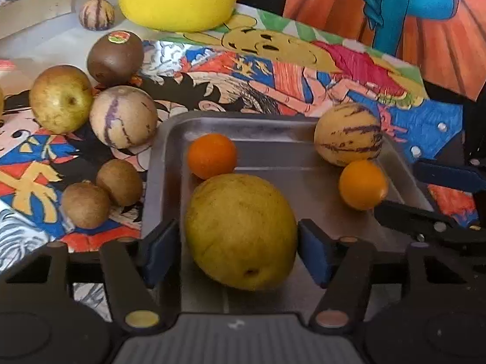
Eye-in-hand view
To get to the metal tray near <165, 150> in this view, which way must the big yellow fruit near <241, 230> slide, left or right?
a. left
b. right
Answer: a
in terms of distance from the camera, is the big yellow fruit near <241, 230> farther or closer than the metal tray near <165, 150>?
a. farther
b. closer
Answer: b
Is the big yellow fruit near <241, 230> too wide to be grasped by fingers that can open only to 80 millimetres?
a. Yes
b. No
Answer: b
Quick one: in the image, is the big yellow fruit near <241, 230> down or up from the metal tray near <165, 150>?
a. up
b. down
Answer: b
